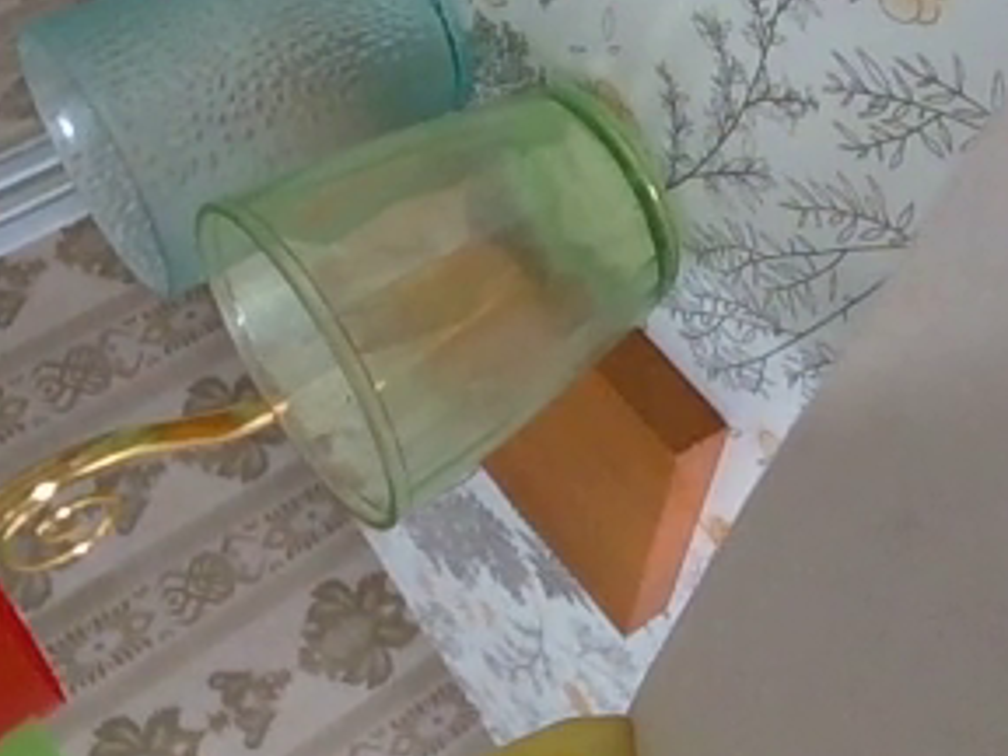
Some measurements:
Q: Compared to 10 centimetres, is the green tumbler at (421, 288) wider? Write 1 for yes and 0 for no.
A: 0
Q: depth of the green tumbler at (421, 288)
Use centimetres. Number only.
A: 28.5
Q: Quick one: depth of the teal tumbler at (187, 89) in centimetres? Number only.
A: 32.0
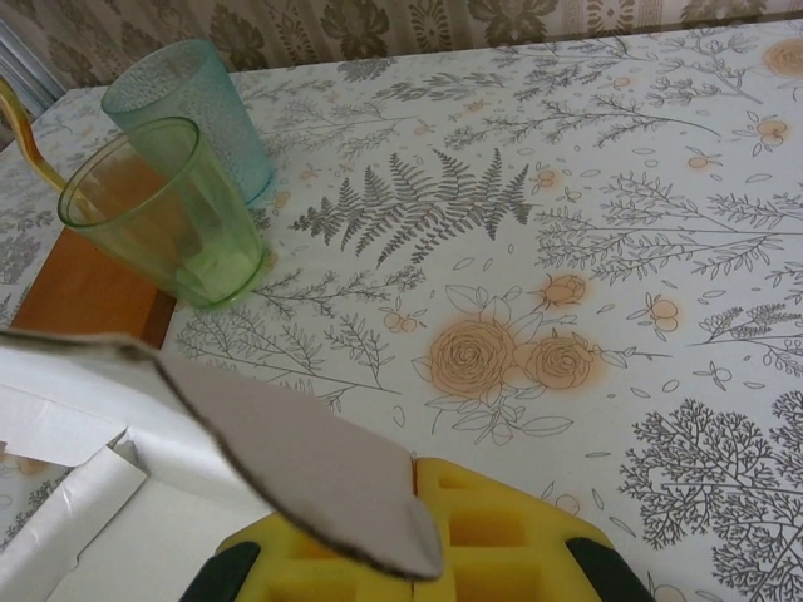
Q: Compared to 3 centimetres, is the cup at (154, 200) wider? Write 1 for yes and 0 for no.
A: 1
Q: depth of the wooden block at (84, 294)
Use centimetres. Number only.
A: 32.5
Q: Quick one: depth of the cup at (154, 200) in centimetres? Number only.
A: 22.9
